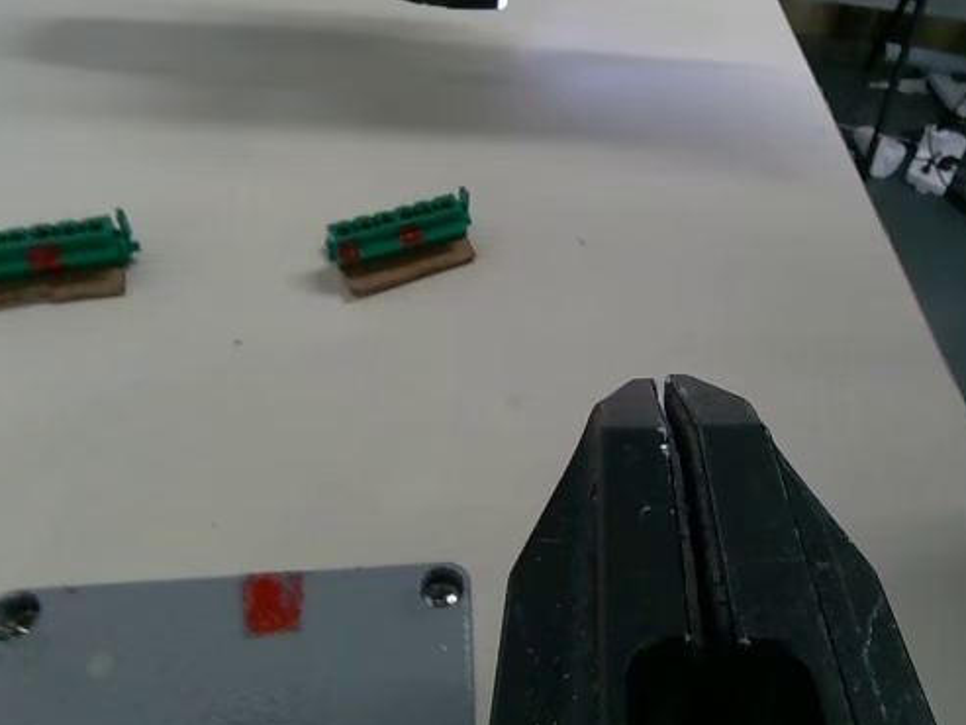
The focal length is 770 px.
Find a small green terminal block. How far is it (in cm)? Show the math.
Location: (363, 240)
Edge pixels: (325, 250), (469, 211)
Size in the image = √((469 - 325)² + (250 - 211)²) = 149 px
Real size ≈ 4.6 cm
Depth = focal length · real size / size in the image = 770 · 4.6 / 149 = 23.8 cm
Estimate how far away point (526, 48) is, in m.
0.344
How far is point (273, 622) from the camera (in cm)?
11.9
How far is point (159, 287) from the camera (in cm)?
23.3
